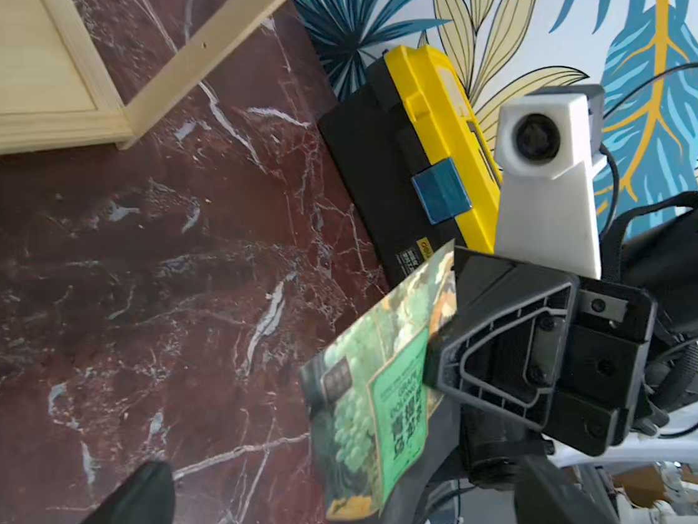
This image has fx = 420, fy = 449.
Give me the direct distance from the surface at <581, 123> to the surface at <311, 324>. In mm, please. Around 323 millimetres, point to point.
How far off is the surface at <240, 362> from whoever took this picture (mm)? 352 millimetres, roughly.
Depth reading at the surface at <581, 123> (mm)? Approximately 173 millimetres.
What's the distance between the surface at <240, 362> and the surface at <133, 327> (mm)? About 94 millimetres apart.
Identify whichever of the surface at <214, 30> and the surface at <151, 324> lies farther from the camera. The surface at <151, 324> lies farther out.
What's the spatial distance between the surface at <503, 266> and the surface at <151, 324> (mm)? About 239 millimetres apart.
